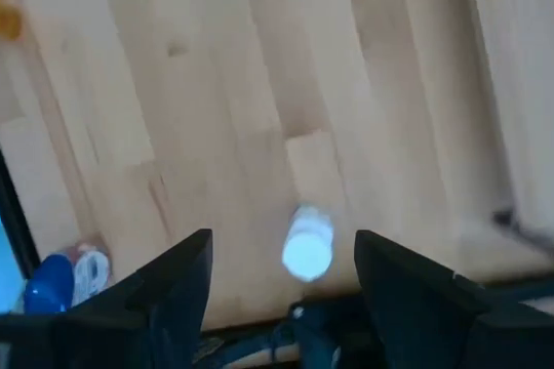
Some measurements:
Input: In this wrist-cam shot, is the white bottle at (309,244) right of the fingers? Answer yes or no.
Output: yes
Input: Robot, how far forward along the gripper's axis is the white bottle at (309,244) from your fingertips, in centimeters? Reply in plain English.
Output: Only counting the approach direction, the white bottle at (309,244) is forward of the fingertip plane by 13.9 cm.
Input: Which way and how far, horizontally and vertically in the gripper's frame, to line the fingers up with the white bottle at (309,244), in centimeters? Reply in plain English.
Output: The alignment correction needed for the white bottle at (309,244) in the gripper's frame is 3.4 cm right and 8.4 cm down.
